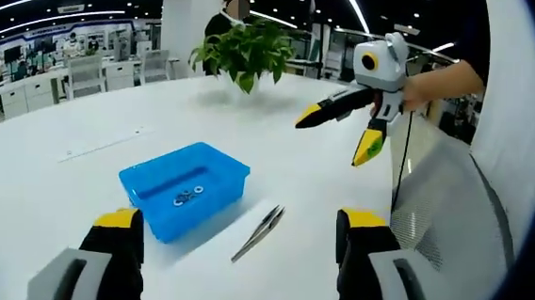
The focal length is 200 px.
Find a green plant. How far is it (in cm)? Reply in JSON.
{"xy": [254, 49], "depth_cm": 65.4}
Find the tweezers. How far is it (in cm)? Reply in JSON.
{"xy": [270, 220], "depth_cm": 26.1}
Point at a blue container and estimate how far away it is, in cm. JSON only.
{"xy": [154, 183], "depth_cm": 29.6}
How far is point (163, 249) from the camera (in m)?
0.20
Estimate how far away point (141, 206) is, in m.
0.20
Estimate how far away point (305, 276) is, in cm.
17.1
